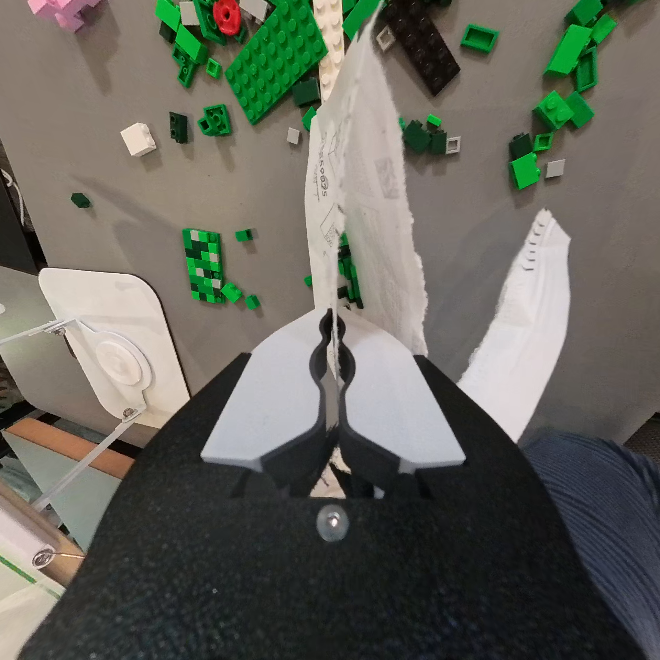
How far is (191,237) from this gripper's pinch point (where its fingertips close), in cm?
16.7

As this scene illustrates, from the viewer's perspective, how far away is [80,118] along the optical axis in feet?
0.73

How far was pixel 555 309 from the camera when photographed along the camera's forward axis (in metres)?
0.13

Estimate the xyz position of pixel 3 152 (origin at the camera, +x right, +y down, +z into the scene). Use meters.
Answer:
(-0.308, -0.168, 0.262)

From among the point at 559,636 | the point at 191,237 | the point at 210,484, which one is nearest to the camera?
the point at 559,636

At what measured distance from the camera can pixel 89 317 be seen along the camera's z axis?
325 millimetres

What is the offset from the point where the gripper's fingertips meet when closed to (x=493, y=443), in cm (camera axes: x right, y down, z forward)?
(3.9, 3.7, -7.6)

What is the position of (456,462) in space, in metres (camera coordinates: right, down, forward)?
(0.029, 0.030, 0.064)

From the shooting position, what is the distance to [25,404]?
68.36 inches

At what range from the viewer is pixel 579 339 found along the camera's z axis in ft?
0.64

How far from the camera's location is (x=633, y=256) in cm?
16.7

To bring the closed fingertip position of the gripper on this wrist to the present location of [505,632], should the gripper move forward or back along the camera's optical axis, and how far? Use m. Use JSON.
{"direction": "back", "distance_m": 0.105}

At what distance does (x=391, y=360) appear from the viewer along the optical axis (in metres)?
0.09

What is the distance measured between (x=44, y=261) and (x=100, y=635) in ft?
1.42

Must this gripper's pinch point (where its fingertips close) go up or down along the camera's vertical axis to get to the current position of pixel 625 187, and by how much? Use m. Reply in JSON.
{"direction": "up", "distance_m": 0.070}

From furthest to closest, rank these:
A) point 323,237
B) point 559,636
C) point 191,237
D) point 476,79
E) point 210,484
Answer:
point 191,237
point 476,79
point 323,237
point 210,484
point 559,636

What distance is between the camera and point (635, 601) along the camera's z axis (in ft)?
0.53

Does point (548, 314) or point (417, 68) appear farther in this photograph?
point (417, 68)

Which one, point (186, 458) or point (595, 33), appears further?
point (595, 33)

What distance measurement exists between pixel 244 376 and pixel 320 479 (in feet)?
0.95

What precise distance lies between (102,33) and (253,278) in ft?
0.62

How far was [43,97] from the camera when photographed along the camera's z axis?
222 mm

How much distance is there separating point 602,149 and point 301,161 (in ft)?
0.57

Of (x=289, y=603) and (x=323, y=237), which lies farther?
(x=323, y=237)

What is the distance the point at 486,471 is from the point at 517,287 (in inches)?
4.20

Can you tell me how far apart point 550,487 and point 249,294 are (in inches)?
10.97

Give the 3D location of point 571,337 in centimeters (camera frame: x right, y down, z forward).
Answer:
(17.2, 0.5, 19.7)
